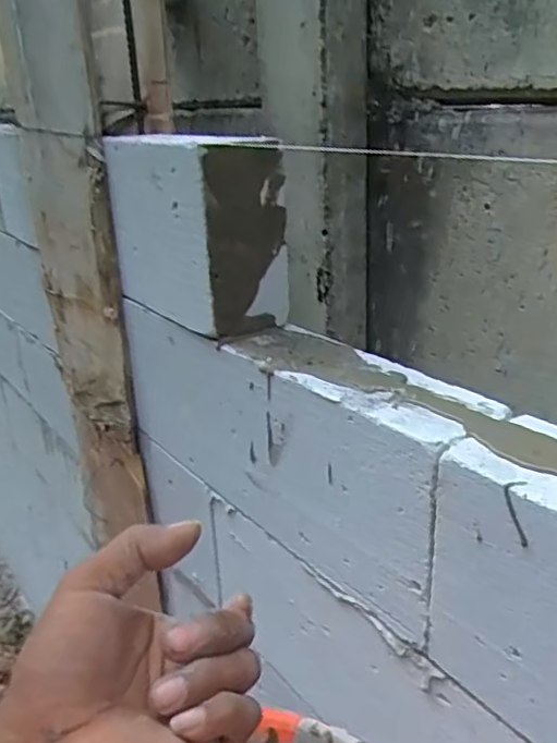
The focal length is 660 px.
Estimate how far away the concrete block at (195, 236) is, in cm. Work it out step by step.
Endpoints: (203, 135), (205, 336)
Physical size ≈ 23.3 cm
Apparent size = √((205 − 203)² + (336 − 135)²) = 201 px
Distance = focal length × physical size / apparent size = 660 × 23.3 / 201 = 76.5 cm
